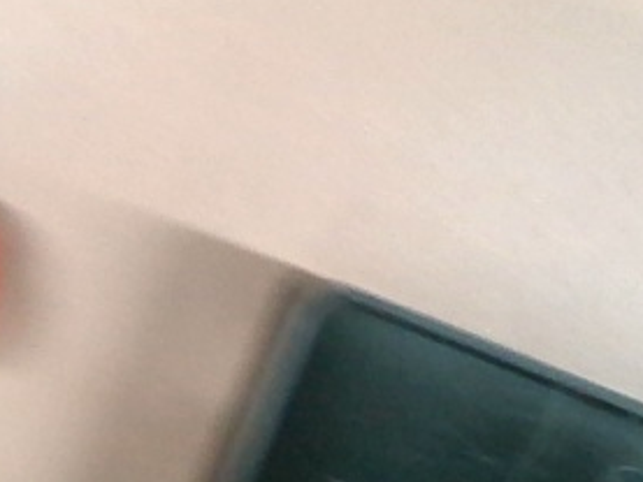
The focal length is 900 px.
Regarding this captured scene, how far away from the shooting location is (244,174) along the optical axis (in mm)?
383

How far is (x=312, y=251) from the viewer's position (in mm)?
391

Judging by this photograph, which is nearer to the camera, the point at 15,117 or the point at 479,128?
the point at 15,117

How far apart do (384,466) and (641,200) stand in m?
0.16

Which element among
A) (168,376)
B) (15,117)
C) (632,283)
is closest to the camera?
(15,117)

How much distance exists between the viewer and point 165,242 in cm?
38.1

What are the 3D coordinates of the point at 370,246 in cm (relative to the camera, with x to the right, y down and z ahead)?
(2.0, 0.2, 39.5)

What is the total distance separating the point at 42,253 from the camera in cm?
37.4

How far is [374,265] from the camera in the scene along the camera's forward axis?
0.40 m

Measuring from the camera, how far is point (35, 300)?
1.233 feet

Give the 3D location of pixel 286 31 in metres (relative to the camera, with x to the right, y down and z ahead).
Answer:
(-0.015, -0.088, 0.378)

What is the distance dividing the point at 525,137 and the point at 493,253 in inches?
2.02

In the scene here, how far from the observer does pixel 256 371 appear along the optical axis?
0.39 meters

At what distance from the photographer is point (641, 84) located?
15.89 inches

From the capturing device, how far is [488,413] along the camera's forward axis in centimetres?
41.2

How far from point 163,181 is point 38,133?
57 millimetres

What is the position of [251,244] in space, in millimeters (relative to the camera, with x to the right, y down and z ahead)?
(-31, 1, 387)

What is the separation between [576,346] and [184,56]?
0.697 feet

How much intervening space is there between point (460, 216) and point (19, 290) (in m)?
0.19

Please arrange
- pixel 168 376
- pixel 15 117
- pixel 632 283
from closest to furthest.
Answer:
pixel 15 117
pixel 168 376
pixel 632 283

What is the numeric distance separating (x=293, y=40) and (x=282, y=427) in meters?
0.17

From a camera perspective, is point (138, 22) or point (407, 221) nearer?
point (138, 22)
